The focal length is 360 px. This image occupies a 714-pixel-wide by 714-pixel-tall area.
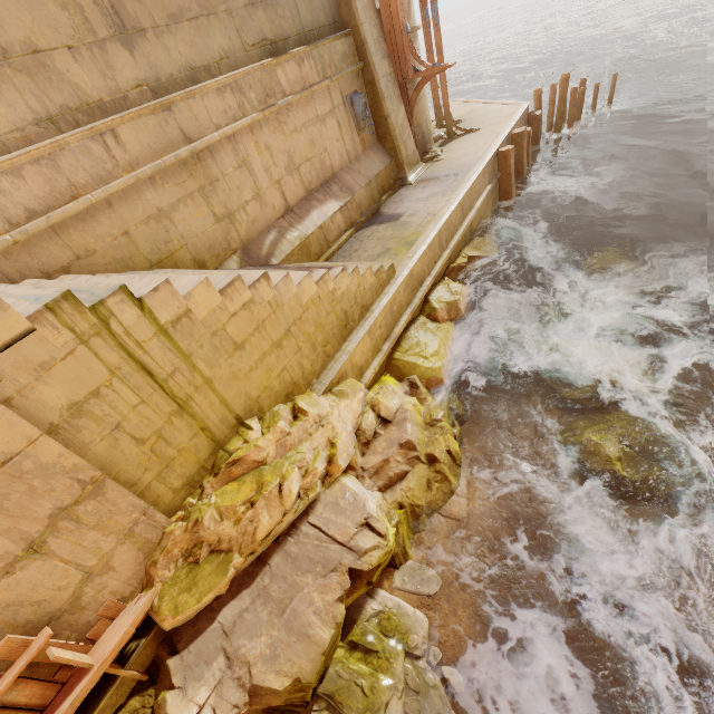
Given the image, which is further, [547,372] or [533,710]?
[547,372]

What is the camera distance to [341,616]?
12.7 feet

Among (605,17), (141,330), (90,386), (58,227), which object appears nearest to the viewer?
(90,386)

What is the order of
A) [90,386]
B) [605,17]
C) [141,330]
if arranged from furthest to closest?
[605,17]
[141,330]
[90,386]

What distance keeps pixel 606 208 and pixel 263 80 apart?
1038 centimetres

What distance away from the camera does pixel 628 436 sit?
5.14 metres

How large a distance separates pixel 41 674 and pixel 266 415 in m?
2.87

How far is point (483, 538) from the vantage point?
15.4 ft

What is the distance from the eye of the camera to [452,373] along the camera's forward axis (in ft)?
23.0

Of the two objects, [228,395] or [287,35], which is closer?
[228,395]

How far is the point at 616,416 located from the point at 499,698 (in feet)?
13.3

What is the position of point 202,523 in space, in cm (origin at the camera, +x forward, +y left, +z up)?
(380, 165, -178)

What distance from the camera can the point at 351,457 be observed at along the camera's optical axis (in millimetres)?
5219

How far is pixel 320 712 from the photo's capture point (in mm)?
3643

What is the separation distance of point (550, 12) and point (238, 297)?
3253 inches

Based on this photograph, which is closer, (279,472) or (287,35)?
(279,472)

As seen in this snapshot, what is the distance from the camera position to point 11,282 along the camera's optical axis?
4426 mm

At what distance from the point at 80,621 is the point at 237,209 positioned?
6.42 metres

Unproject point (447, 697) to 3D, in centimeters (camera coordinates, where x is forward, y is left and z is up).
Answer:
(374, -95, -357)

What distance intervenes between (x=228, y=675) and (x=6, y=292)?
422 cm

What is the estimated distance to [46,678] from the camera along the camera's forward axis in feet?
9.71

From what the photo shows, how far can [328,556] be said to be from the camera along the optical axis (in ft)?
13.6

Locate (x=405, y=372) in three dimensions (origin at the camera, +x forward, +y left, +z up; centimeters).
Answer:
(666, -91, -28)
